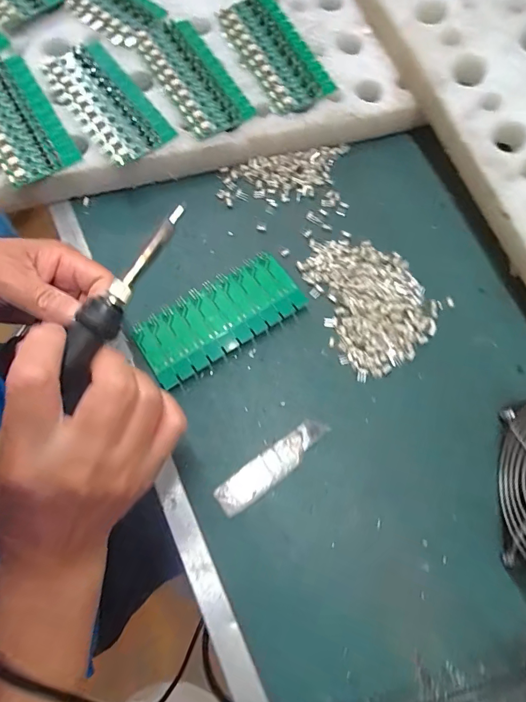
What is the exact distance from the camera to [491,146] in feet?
1.122

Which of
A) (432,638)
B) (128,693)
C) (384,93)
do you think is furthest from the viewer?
(128,693)

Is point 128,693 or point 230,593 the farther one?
point 128,693

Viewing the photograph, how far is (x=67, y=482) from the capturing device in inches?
7.33

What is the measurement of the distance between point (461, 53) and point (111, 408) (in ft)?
1.339

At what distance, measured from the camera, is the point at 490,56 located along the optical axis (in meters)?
0.356

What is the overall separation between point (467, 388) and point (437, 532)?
0.389 ft

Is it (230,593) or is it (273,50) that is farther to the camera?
(273,50)

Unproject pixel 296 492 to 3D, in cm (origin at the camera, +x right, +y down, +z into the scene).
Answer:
(2.6, 10.8, 31.4)

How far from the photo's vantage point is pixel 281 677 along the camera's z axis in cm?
26.9

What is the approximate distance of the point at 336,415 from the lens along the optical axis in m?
0.329

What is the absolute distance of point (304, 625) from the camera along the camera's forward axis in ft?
0.931

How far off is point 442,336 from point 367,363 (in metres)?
0.075

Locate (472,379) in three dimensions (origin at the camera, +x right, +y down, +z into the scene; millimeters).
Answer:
(178, 24, 348)

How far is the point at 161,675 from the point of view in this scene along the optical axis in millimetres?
909

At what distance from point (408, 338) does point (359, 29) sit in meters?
0.326

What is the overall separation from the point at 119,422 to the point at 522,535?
0.903 feet

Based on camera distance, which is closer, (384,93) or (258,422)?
(258,422)

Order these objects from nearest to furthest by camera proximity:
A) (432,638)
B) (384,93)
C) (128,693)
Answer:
(432,638) < (384,93) < (128,693)

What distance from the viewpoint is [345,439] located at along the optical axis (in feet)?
1.063

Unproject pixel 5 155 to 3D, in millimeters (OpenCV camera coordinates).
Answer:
(-219, -166, 348)

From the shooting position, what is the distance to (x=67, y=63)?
384 millimetres

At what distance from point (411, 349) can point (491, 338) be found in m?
0.079
